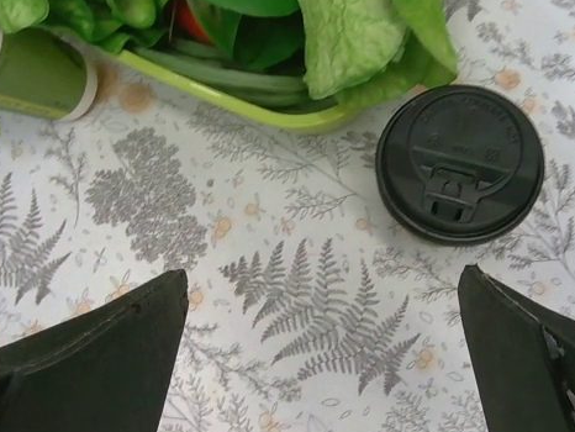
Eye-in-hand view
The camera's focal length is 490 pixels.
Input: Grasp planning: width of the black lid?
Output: approx. 0.086 metres
